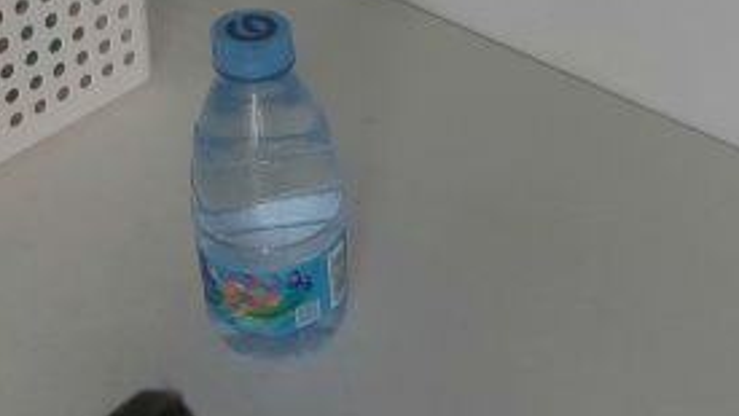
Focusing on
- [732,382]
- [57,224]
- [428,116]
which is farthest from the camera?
[428,116]

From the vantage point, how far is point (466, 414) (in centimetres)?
54.4

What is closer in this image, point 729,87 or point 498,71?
point 729,87

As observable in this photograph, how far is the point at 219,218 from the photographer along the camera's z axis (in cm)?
52.2

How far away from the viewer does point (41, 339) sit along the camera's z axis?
590mm

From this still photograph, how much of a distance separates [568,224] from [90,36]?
0.939 ft

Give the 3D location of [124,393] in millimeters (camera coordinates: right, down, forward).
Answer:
(-107, 82, 564)

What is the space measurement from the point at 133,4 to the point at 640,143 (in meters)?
0.302

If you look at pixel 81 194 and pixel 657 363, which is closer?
pixel 657 363

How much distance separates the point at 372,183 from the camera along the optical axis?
26.35 inches

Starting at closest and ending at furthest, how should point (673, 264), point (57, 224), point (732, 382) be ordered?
point (732, 382), point (673, 264), point (57, 224)

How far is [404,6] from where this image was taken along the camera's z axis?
0.805 m

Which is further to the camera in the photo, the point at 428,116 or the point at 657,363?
the point at 428,116

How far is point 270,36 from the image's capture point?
493mm

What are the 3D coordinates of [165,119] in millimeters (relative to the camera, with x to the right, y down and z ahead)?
(-117, -52, 719)

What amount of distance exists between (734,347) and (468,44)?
289 millimetres

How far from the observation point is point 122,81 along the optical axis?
2.414 feet

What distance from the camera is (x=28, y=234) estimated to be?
0.646 m

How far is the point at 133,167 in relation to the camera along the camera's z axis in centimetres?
68.5

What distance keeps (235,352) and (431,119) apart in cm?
20.3

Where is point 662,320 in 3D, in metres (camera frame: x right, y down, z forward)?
(0.142, 0.055, 0.582)

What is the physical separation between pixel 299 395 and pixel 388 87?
0.243 meters

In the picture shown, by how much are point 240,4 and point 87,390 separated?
330 mm
